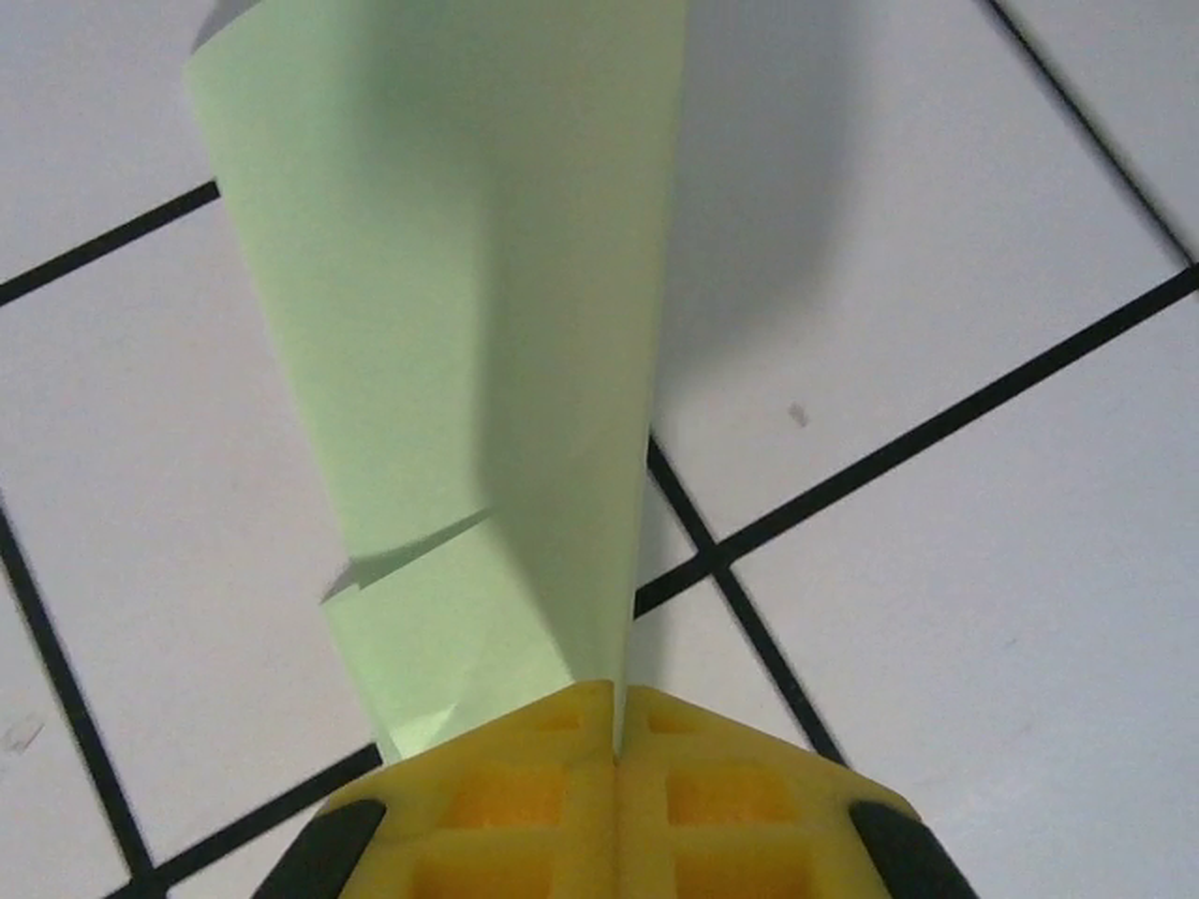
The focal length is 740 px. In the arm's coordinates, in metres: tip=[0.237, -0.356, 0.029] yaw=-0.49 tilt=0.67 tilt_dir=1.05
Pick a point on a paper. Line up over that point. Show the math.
Paper: at (443, 169)
Where the gripper would land: (602, 700)
Error right in the picture ~ -0.028 m
Error up in the picture ~ 0.091 m
Picture right, in the arm's axes = (cos(yaw), sin(yaw)) = (cos(-0.49), sin(-0.49)) = (0.882, -0.471)
Picture up, in the arm's axes = (-sin(yaw), cos(yaw)) = (0.471, 0.882)
Move = error right * picture right + error up * picture up = -0.028 * (0.882, -0.471) + 0.091 * (0.471, 0.882) = (0.018, 0.093) m
Target = tip + move = (0.237, -0.356) + (0.018, 0.093) = (0.255, -0.263) m
Distance to move = sqrt(0.018**2 + 0.093**2) = 0.095 m
Lined up to begin with (within 0.02 m)? 0.095 >= 0.02, so no
